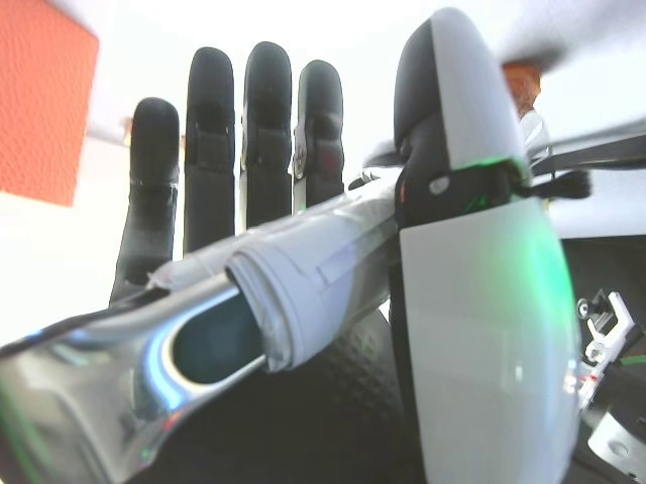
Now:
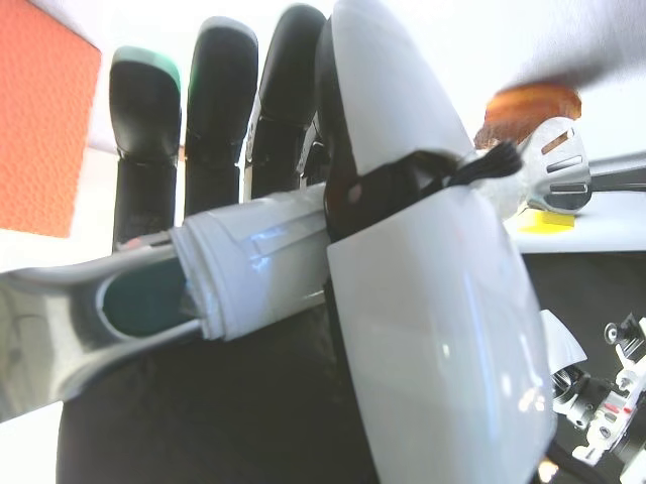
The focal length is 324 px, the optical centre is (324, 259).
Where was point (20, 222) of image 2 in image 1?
[29, 190]
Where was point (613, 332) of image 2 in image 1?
[584, 307]
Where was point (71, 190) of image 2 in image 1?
[73, 164]
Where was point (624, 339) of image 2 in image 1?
[594, 313]
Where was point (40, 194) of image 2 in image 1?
[47, 166]
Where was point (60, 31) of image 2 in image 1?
[63, 21]
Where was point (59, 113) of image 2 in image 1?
[62, 95]
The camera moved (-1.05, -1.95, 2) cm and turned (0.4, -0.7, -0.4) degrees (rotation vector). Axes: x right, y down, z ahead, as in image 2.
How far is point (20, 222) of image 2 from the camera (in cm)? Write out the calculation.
In image 1: (29, 190)
Lens distortion: too large to triangulate
Depth ≈ 14.7 cm
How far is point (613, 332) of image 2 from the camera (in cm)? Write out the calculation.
In image 1: (584, 307)
Lens distortion: too large to triangulate
Depth ≈ 34.2 cm
